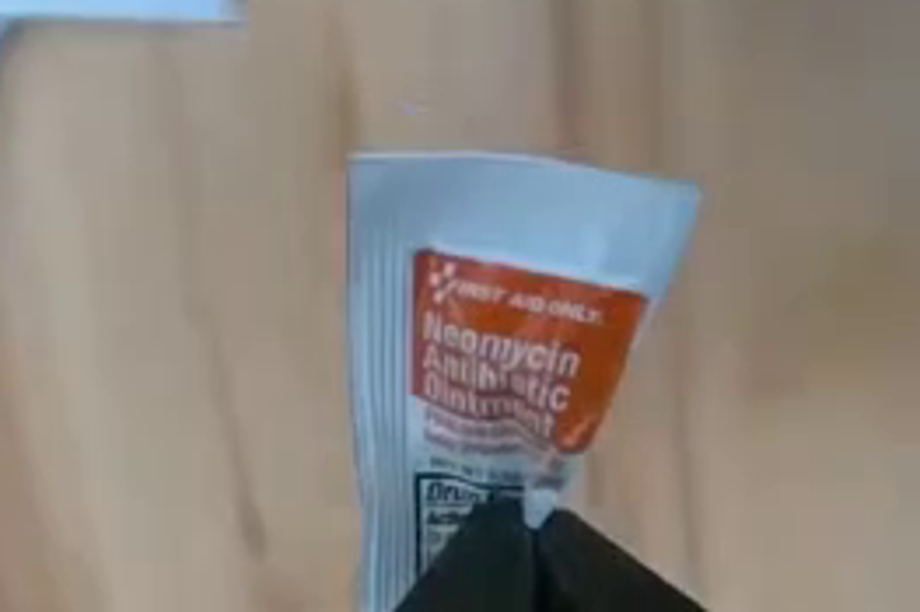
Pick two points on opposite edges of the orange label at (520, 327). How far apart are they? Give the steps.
Physical size ≈ 1.4 cm
Opposite edges: (501, 421), (532, 274)
Size in pixels = √((532 − 501)² + (421 − 274)²) = 150 px
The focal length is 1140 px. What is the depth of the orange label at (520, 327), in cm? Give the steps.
Distance = focal length × physical size ÷ size in pixels = 1140 × 1.4 ÷ 150 = 10.6 cm
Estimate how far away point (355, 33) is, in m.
0.134
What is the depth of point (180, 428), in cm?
15.1
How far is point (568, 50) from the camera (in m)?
0.132
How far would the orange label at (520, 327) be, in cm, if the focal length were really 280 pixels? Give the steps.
Distance = focal length × physical size ÷ size in pixels = 280 × 1.4 ÷ 150 = 2.6 cm
